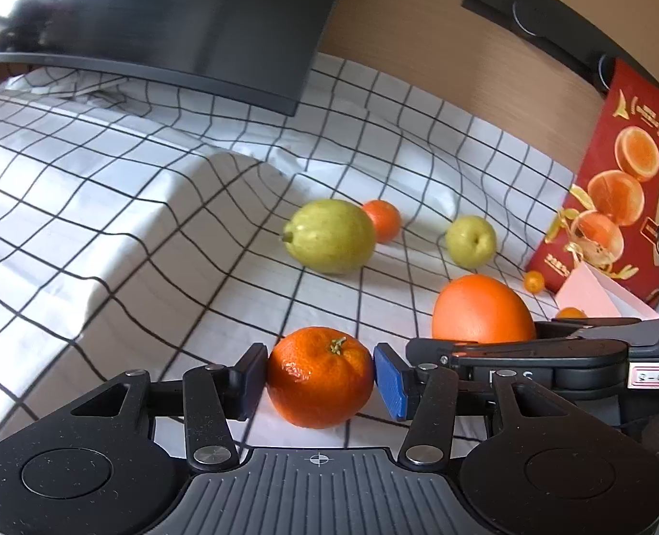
Query: is the point at (x=354, y=86) behind the point at (x=300, y=50) depth-wise
Answer in JSON.
Result: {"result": true}
Query: Estimate how far from the lens the point at (x=233, y=158) is. Use inches. Answer in JSON.
Result: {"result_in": 12.4}
Query: What's the camera depth reading for the point at (x=589, y=464) in inches? Answer in JSON.
Result: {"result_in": 1.9}
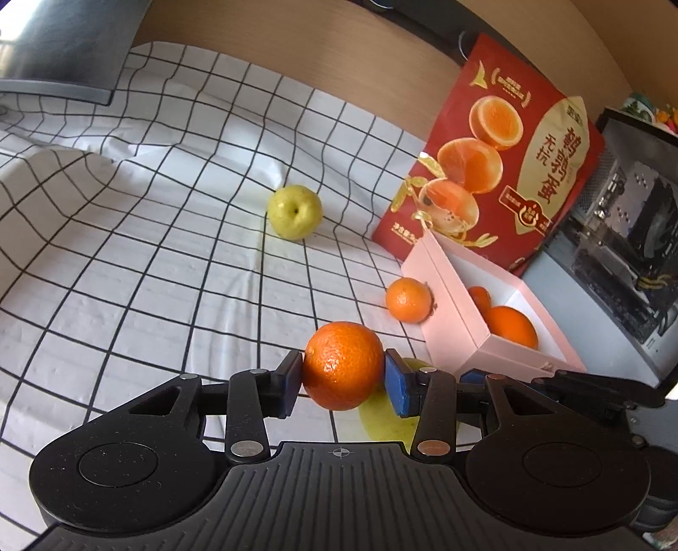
Query: Estimate how far from the lens the point at (x=93, y=138) is. Use inches. Answer in JSON.
Result: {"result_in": 10.4}
Query: What's the camera depth reading for the point at (x=320, y=93) in inches? Answer in JSON.
Result: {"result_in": 14.7}
